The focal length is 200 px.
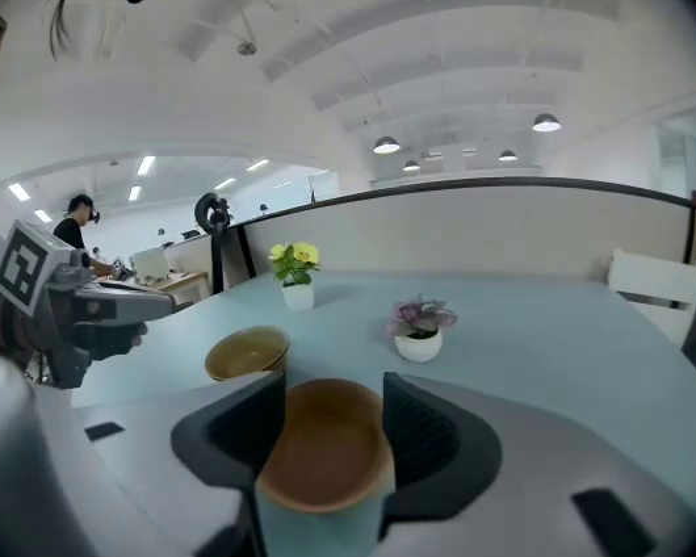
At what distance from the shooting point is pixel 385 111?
11.945ft

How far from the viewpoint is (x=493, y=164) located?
13.564ft

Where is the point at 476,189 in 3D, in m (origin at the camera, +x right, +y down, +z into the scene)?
(0.338, -0.231, 0.447)

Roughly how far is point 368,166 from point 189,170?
4858 millimetres

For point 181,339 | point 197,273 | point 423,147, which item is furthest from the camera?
point 423,147

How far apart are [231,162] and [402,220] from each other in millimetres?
5471

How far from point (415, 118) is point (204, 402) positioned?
5.622 metres

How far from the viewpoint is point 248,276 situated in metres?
0.954

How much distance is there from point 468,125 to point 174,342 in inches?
243.45

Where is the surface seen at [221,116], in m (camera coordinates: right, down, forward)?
(-1.863, -2.447, 2.116)

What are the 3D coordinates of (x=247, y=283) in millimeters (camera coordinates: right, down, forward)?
(-395, 18, 723)

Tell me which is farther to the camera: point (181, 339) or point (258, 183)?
point (258, 183)

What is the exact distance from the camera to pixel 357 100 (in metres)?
3.343

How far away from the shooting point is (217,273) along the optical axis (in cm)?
65.6

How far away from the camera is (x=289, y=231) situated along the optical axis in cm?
76.4

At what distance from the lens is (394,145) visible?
338.9cm

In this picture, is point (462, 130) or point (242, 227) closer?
point (242, 227)

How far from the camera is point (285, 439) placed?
15.1cm

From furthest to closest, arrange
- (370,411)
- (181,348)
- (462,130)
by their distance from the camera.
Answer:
(462,130), (181,348), (370,411)

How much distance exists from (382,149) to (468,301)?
413.9 cm

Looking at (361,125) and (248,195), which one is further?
(248,195)

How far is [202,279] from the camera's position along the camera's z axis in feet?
3.885

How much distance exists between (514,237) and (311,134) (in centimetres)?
461.2
